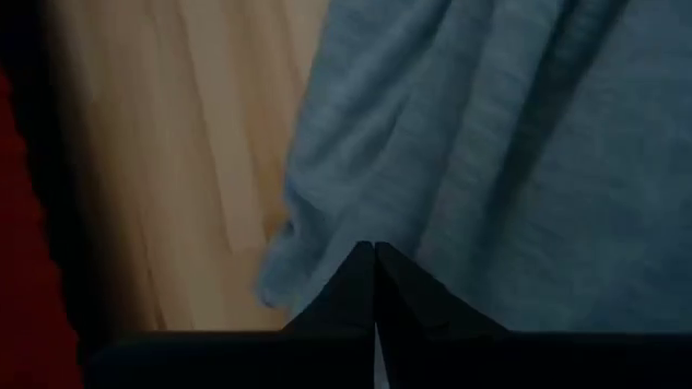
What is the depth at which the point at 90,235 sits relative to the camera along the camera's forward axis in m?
0.231

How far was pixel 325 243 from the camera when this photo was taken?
137 millimetres

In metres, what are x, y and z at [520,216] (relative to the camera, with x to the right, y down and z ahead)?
(0.049, 0.006, 0.099)

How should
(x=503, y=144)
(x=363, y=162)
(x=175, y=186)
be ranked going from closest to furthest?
(x=503, y=144), (x=363, y=162), (x=175, y=186)

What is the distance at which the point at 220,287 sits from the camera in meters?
0.174

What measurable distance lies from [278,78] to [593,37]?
0.353 feet

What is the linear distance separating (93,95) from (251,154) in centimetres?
13.3

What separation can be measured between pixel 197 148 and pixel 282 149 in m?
0.053

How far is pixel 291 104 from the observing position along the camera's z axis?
144 mm

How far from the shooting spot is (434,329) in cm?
5.9

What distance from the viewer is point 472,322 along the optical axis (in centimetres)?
5.9

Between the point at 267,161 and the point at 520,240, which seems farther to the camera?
the point at 267,161

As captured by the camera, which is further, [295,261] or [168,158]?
[168,158]

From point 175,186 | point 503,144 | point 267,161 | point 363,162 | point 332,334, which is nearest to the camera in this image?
point 332,334

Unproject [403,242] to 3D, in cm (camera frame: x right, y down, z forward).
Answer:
(1.9, 1.6, 11.6)

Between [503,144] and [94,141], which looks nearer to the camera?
[503,144]

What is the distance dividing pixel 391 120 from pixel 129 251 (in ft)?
0.594

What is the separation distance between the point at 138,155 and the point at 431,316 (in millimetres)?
194

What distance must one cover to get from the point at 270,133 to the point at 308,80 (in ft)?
0.099

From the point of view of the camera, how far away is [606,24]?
3.46 inches

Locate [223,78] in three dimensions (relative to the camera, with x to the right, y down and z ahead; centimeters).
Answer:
(-5.6, -5.3, 16.1)

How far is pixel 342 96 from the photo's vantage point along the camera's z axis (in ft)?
0.411

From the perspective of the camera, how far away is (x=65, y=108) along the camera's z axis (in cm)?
23.3
